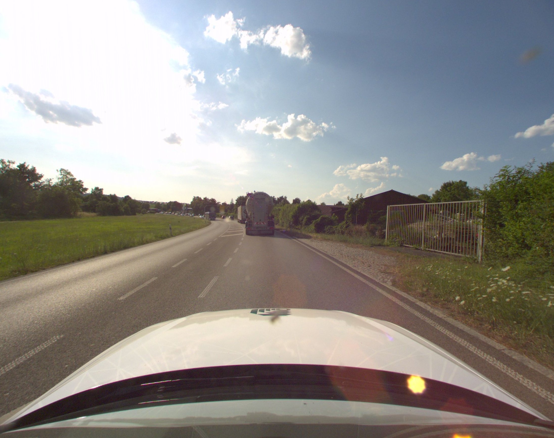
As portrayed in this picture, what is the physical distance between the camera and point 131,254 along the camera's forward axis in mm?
10548

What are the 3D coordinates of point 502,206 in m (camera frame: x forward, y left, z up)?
(9.17, -8.13, 0.44)

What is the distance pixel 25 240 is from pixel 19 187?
185 ft

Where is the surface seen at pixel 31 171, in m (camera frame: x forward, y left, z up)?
(57.37, 60.22, 11.35)

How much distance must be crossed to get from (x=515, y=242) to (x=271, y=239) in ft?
39.0

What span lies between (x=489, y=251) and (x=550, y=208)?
571 centimetres

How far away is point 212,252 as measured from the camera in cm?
1063

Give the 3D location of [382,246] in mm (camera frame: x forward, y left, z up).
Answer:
(14338, -6057, -1575)

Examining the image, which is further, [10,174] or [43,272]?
[10,174]

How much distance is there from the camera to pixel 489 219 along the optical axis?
9.78m

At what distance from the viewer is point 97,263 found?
864 centimetres

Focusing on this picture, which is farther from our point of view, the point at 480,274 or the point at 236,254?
the point at 236,254

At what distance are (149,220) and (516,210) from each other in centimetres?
6273

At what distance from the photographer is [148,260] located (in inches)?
346

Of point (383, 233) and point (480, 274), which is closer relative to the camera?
point (480, 274)

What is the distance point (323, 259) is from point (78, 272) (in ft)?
25.7

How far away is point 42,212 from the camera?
55.9 metres

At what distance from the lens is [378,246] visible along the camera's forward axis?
15138 millimetres

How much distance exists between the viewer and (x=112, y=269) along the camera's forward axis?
7.32 metres

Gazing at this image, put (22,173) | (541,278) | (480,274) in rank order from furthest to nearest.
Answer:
(22,173) > (480,274) > (541,278)

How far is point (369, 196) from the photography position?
48.3 metres

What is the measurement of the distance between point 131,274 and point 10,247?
1419 cm

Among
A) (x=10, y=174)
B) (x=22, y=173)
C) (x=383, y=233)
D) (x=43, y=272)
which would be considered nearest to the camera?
(x=43, y=272)
